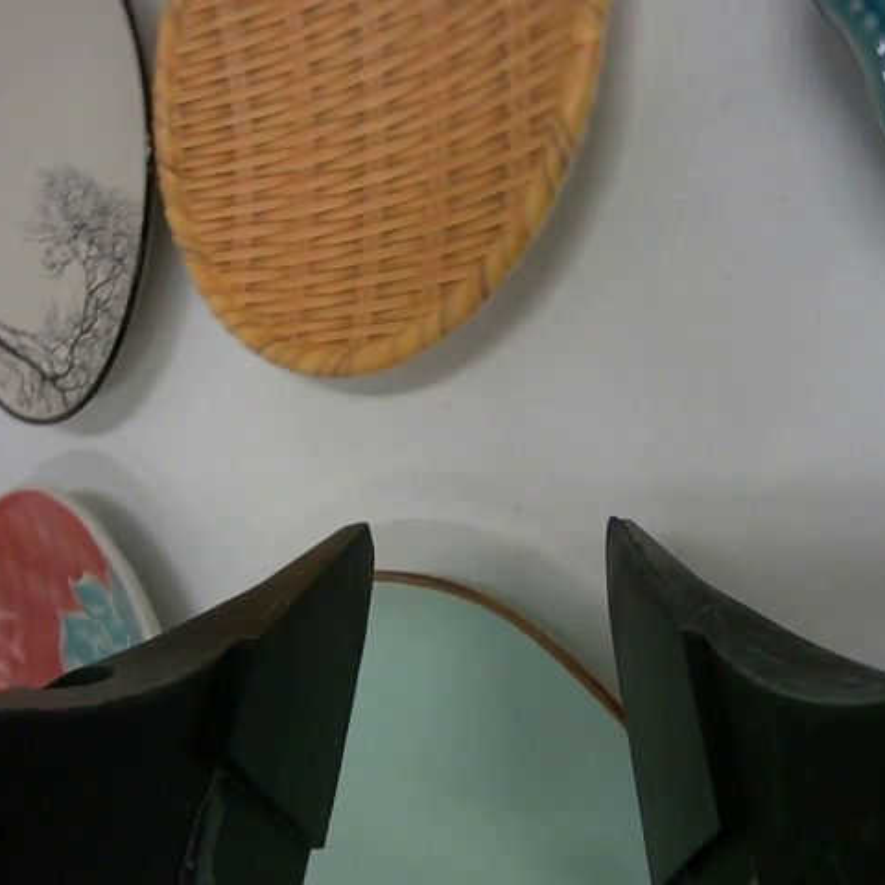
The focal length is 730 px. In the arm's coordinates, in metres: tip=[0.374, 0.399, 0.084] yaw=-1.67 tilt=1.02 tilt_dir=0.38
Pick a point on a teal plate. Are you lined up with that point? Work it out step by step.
Teal plate: pixel (487, 773)
Going straight down, the gripper lands at: (605, 520)
Offset right in the picture ~ -0.042 m
Offset up in the picture ~ -0.079 m
Picture right, in the arm's axes = (cos(yaw), sin(yaw)) = (cos(-1.67), sin(-1.67)) = (-0.099, -0.995)
Picture up, in the arm's axes = (-sin(yaw), cos(yaw)) = (0.995, -0.099)
Move = offset right * picture right + offset up * picture up = -0.042 * (-0.099, -0.995) + (-0.079) * (0.995, -0.099) = (-0.074, 0.050) m
Target = tip + move = (0.374, 0.399) + (-0.074, 0.050) = (0.300, 0.449) m
Length of the move = sqrt((-0.074)**2 + 0.050**2) = 0.089 m
Lined up (within 0.02 m)? 0.089 >= 0.02, so no
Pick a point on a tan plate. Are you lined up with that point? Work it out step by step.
Tan plate: pixel (365, 157)
Going straight down, the gripper lands at: (605, 520)
Offset right in the picture ~ -0.070 m
Offset up in the picture ~ 0.105 m
Picture right, in the arm's axes = (cos(yaw), sin(yaw)) = (cos(-1.67), sin(-1.67)) = (-0.099, -0.995)
Picture up, in the arm's axes = (-sin(yaw), cos(yaw)) = (0.995, -0.099)
Move = offset right * picture right + offset up * picture up = -0.070 * (-0.099, -0.995) + 0.105 * (0.995, -0.099) = (0.111, 0.059) m
Target = tip + move = (0.374, 0.399) + (0.111, 0.059) = (0.485, 0.458) m
Length of the move = sqrt(0.111**2 + 0.059**2) = 0.126 m
Lined up (within 0.02 m)? 0.126 >= 0.02, so no
